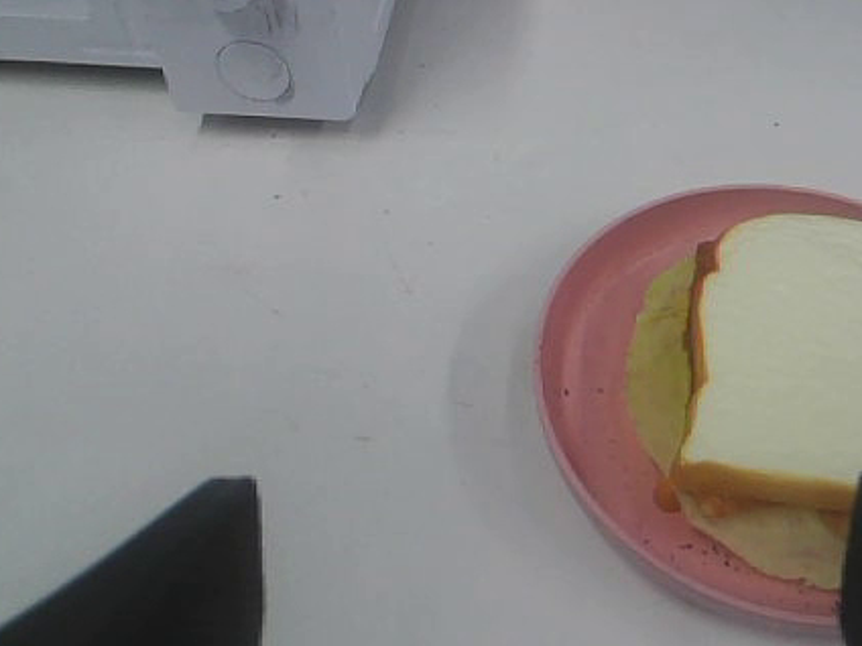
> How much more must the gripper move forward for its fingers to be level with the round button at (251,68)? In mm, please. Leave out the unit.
409
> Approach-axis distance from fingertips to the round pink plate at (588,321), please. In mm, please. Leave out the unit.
306
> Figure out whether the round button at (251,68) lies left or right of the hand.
left
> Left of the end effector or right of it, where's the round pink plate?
right
